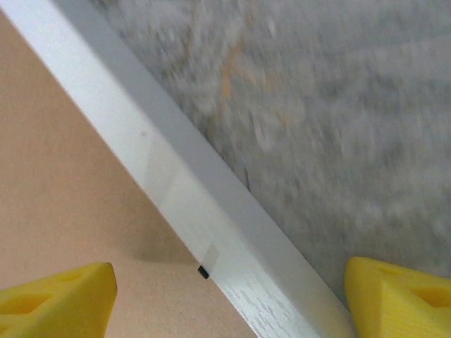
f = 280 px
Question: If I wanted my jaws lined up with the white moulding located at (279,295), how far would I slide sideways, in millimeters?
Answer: Right: 15 millimeters

